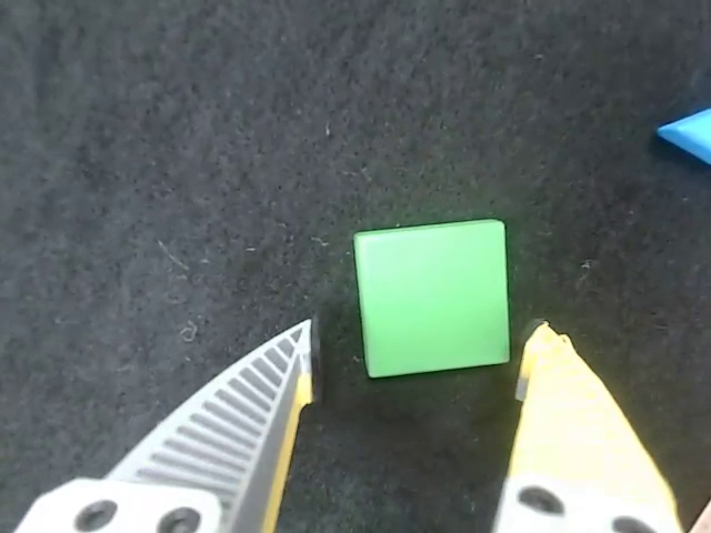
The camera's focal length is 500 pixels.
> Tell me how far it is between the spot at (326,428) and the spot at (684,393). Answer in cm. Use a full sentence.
Taking depth into account, the spot at (326,428) and the spot at (684,393) are 10.5 cm apart.
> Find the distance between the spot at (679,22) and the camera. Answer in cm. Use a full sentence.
The spot at (679,22) lies at roughly 13.3 cm from the camera.
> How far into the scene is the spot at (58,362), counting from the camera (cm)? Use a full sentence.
The depth at the spot at (58,362) is 13.4 cm.
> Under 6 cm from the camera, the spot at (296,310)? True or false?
false
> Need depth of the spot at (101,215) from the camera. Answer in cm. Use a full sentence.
The spot at (101,215) lies at roughly 13.0 cm from the camera.
